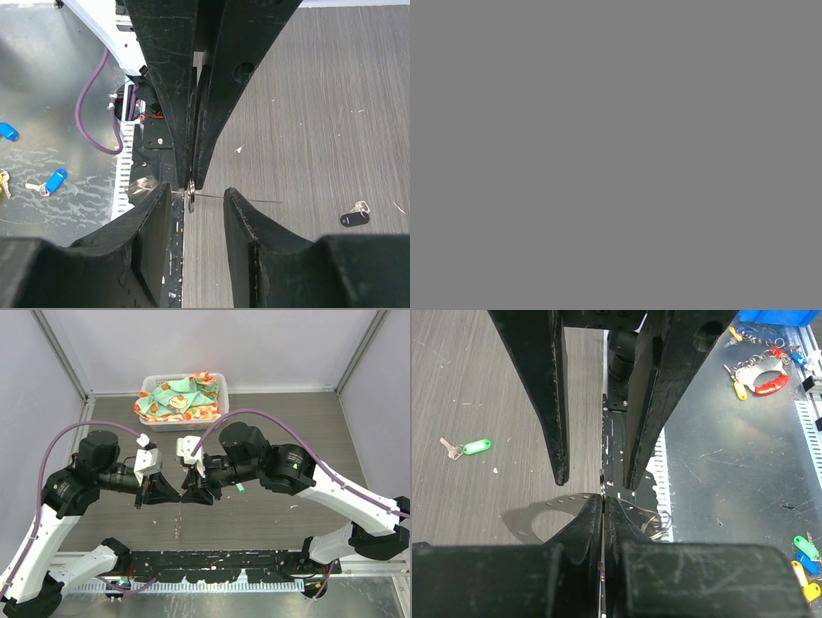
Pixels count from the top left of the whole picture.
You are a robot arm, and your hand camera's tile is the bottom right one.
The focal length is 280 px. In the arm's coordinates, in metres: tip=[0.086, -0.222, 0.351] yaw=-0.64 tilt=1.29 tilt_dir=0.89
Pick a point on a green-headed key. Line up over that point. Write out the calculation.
Green-headed key: at (475, 446)
Spot straight below the gripper: (579, 559)
Offset right in the image ≈ -0.196 m
Offset up in the image ≈ 0.192 m
Image right, in the arm's axes = (cos(yaw), sin(yaw)) = (cos(-0.64), sin(-0.64)) = (0.802, -0.597)
Image up, in the arm's axes = (-sin(yaw), cos(yaw)) = (0.597, 0.802)
Move = offset right · image right + offset up · image up = -0.196 · (0.802, -0.597) + 0.192 · (0.597, 0.802) = (-0.043, 0.271) m
New position = tip + move = (0.086, -0.222) + (-0.043, 0.271) = (0.043, 0.049) m
Length of the move = √((-0.043)² + 0.271²) = 0.274 m
Lined up to begin with (within 0.02 m)? 0.274 ≥ 0.02, so no
